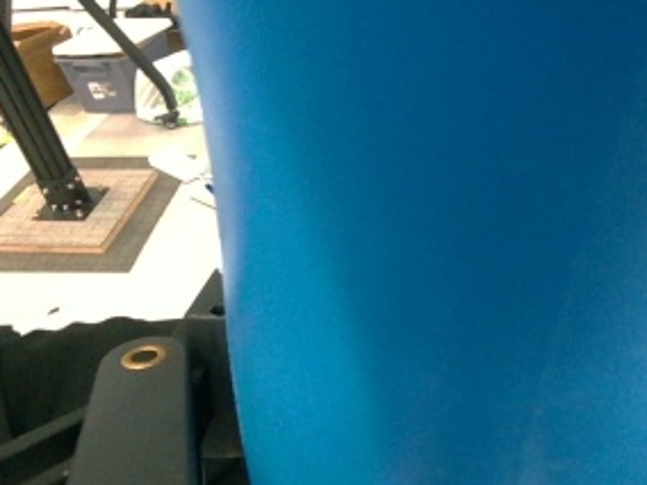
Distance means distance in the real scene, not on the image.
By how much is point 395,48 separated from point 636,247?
0.083ft

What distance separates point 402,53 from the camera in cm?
3.4

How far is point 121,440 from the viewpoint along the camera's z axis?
6.0 cm

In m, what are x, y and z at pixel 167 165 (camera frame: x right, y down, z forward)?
(-0.574, -0.287, 1.868)

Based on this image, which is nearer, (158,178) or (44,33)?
(158,178)

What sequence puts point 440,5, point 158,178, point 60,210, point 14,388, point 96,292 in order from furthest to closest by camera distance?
point 158,178 > point 60,210 > point 96,292 > point 14,388 > point 440,5

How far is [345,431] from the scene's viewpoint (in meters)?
0.052

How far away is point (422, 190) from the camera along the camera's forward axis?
1.50 inches

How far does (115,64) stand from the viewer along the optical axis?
212.4cm

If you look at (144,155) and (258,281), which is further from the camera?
(144,155)

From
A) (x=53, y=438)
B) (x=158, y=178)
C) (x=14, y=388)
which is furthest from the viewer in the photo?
(x=158, y=178)

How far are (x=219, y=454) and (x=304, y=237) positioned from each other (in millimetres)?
49

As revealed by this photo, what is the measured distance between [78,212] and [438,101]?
175.3cm

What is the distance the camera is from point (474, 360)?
0.145ft

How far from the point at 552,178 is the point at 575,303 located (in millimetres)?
12

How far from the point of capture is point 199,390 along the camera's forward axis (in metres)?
0.080

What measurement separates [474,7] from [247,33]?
0.67 inches

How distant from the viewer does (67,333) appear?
41.3 centimetres

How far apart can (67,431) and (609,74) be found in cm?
7.7

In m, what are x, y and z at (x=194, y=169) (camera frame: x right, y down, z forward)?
(-0.463, -0.265, 1.824)

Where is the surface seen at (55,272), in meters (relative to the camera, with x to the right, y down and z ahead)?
(-0.756, 0.084, 1.448)

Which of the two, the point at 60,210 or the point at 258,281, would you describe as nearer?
the point at 258,281

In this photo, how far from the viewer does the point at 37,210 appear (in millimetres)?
1688
